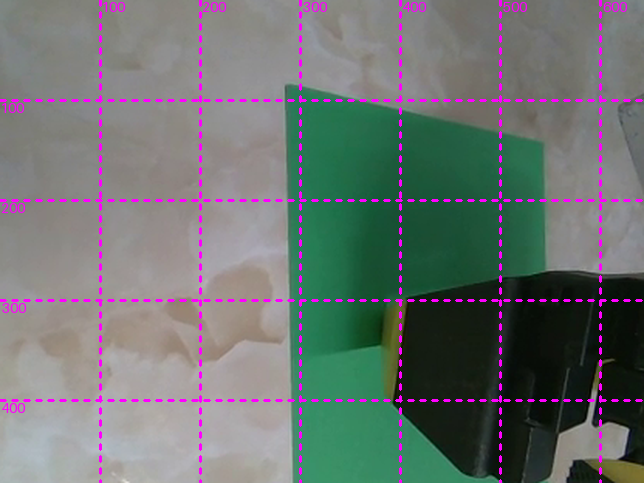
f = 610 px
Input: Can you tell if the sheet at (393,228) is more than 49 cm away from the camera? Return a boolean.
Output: False
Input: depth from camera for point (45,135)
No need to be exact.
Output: 14 cm
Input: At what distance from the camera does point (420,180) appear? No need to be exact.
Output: 26 cm
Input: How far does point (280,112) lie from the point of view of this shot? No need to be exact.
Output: 20 cm
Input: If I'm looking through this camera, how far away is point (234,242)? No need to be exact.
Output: 19 cm
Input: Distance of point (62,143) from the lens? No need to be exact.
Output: 15 cm
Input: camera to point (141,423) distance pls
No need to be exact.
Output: 16 cm
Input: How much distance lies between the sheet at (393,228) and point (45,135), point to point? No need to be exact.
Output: 14 cm
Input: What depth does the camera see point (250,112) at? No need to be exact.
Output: 19 cm
